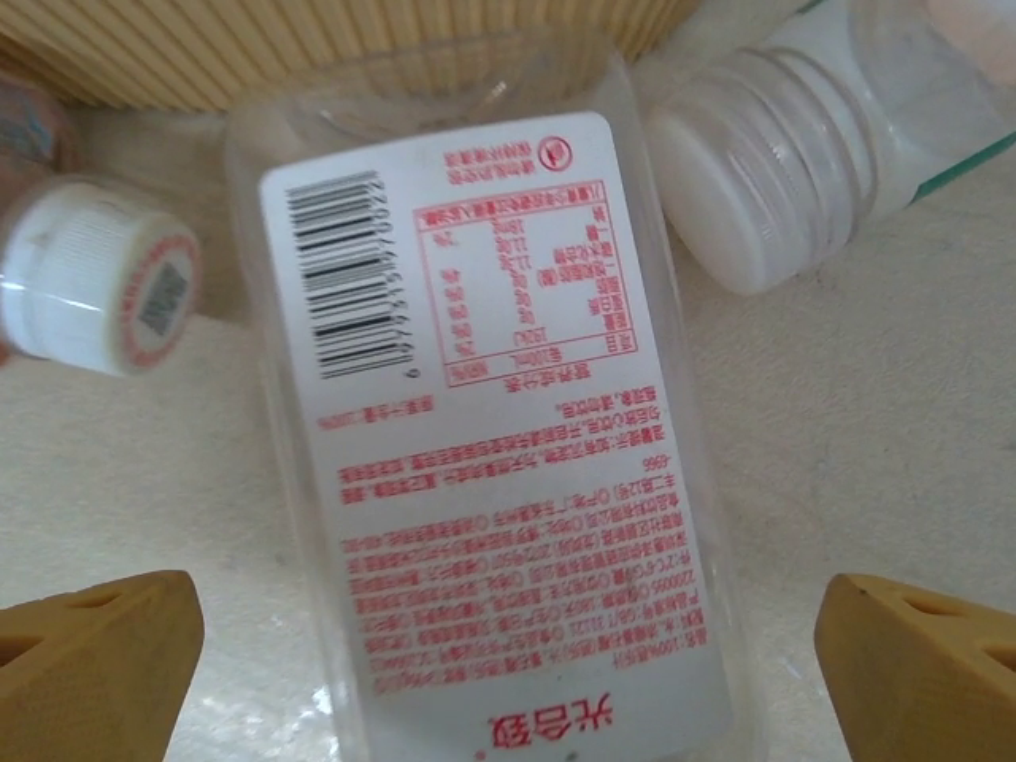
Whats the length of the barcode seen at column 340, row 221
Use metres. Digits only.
0.028
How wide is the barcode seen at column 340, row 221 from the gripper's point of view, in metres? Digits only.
0.014
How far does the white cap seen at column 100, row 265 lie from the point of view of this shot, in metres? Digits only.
0.096
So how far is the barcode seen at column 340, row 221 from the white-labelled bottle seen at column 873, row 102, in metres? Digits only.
0.090
